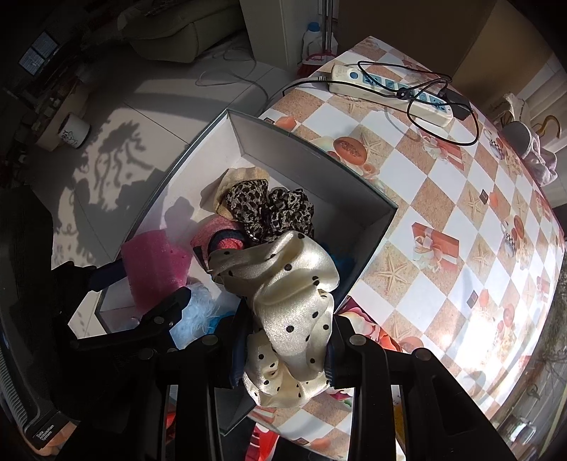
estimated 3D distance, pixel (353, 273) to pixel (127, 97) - 1889 mm
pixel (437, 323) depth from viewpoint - 243 mm
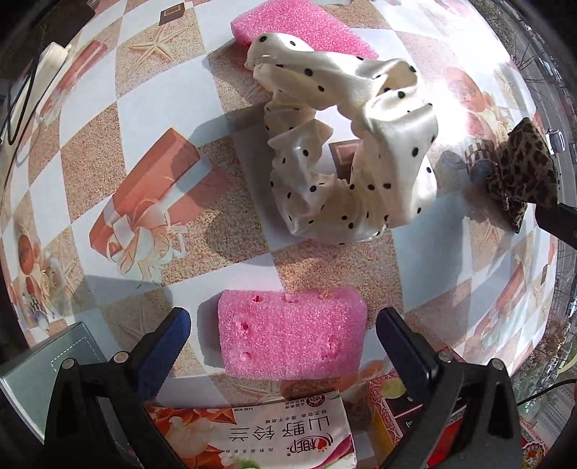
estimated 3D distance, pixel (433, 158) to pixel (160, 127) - 158 mm
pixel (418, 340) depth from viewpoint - 73 mm
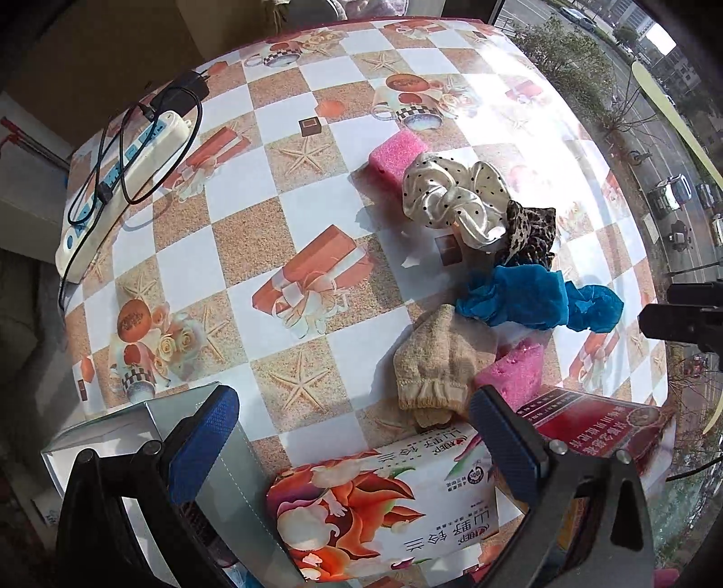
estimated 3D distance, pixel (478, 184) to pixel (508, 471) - 183 mm
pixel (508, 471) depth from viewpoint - 71 mm
